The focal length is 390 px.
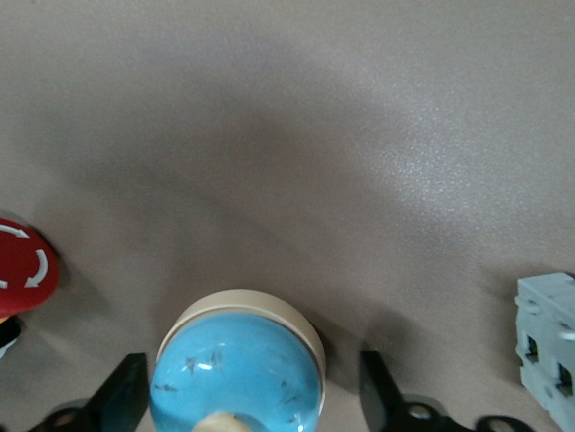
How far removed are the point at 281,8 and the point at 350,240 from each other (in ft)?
0.26

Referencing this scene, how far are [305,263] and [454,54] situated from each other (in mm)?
83

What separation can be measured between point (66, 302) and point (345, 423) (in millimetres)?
120

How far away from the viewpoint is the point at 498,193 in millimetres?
129

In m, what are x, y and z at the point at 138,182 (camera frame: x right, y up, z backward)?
(-0.053, 0.012, -0.137)

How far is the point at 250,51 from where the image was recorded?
0.413 feet

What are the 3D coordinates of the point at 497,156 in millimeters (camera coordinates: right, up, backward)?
(69, 19, -127)

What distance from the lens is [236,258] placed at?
5.51 inches

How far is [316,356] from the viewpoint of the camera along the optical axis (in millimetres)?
131

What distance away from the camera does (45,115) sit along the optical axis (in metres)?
0.13

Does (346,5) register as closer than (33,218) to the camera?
Yes

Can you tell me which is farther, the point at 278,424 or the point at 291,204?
the point at 291,204

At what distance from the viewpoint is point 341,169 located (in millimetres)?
131

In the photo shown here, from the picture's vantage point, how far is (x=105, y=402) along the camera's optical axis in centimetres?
11.4

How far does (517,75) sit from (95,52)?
0.453ft

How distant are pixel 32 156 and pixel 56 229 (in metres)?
0.03

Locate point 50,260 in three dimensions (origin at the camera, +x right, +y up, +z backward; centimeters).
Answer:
(-8.8, -1.6, -13.9)

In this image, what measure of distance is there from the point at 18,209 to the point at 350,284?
127mm

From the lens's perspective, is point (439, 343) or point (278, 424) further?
point (439, 343)

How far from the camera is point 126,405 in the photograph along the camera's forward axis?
127 millimetres

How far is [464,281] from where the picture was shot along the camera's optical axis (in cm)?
13.6
